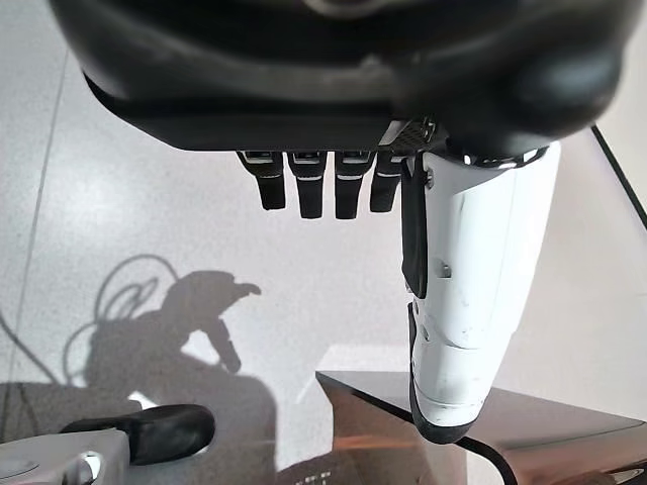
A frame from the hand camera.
Operator: I need the actual distance from the spot at (375, 383) to the spot at (321, 382), not the on-screen one. Give it in meters. Answer in JSON.
Robot: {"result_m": 0.090}
Operator: I need the actual distance from the spot at (29, 120) to the spot at (202, 349), not the on-screen one. Give it in meters. Answer in JSON.
Robot: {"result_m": 0.451}
Operator: I need the actual distance from the spot at (66, 308) to the spot at (624, 191), not the on-screen one. Give it in meters. Answer in JSON.
Robot: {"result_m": 1.997}
Operator: Give me the range from the camera to the spot at (250, 454). Give it in meters. Answer in JSON.
Robot: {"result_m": 0.479}
Operator: Estimate the distance from the camera to the spot at (66, 308). Give it in meters. Answer in JSON.
Robot: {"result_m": 0.447}
Operator: Looking at this photo, what's the depth of the spot at (202, 349) (meters)? Answer in JSON.
Robot: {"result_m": 0.503}
